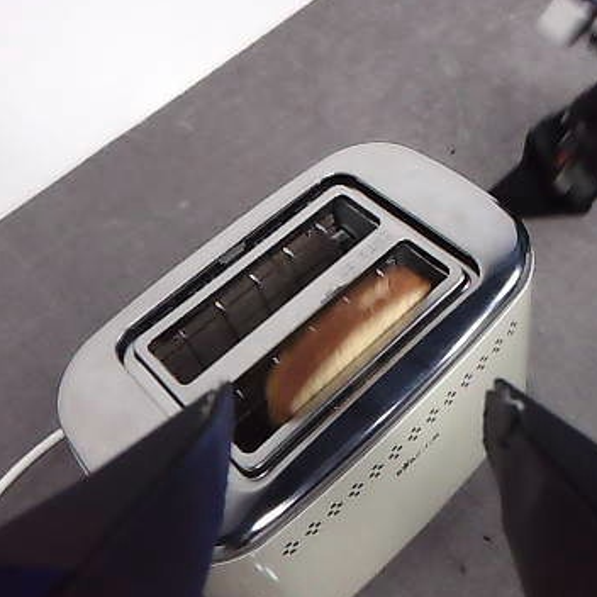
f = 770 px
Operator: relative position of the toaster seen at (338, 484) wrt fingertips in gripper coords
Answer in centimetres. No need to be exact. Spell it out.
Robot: Left by one centimetre, down by sixteen centimetres, forward by eighteen centimetres.
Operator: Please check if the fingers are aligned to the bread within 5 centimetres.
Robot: No.
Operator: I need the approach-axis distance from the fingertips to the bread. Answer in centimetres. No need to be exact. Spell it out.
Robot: Twenty-five centimetres.
